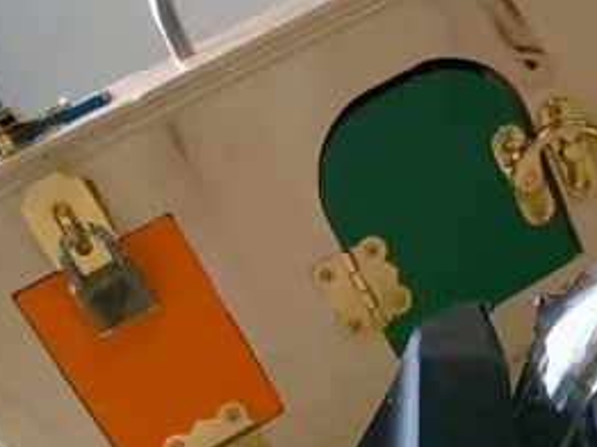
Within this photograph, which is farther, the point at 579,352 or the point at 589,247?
the point at 589,247

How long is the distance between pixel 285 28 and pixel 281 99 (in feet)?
0.065

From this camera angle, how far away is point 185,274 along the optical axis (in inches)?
10.57

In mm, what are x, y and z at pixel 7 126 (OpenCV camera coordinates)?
(-82, -27, 270)

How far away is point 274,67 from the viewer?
26.0 centimetres

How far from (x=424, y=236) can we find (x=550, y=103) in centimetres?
5.8

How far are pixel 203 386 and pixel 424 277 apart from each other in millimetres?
76

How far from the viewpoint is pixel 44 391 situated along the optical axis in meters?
0.269

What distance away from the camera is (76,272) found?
0.258 meters

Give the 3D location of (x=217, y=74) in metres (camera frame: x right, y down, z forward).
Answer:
(-0.022, -0.041, 0.257)

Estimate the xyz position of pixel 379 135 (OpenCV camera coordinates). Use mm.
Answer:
(25, -26, 271)

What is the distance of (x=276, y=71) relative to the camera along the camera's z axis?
26.0 cm

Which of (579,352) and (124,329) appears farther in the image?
(124,329)

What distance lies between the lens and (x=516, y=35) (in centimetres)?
27.2

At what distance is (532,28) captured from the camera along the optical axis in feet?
0.895

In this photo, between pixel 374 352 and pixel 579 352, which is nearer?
pixel 579 352

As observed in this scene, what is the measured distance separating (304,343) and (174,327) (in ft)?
0.130

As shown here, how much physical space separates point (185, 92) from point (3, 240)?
0.064m

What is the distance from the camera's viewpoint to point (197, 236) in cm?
26.7

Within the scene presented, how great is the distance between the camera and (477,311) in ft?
0.262

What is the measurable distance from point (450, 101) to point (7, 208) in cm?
12.9
